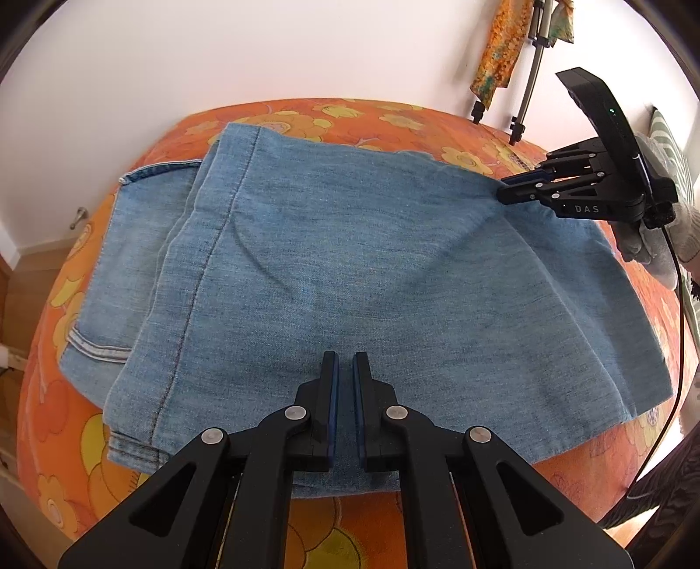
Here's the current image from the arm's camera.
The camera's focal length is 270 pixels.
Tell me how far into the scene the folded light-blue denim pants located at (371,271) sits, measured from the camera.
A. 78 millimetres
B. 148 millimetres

B. 148 millimetres

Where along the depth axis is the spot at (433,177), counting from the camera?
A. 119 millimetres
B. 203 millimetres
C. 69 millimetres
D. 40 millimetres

B. 203 millimetres

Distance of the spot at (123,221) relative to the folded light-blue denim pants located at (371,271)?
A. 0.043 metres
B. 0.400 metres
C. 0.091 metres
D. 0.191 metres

D. 0.191 metres

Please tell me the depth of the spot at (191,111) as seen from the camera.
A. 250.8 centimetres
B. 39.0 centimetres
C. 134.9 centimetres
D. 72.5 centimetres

B. 39.0 centimetres

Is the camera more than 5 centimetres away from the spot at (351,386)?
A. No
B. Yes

B. Yes

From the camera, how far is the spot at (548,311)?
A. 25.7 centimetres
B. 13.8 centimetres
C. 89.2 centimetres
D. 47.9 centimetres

B. 13.8 centimetres

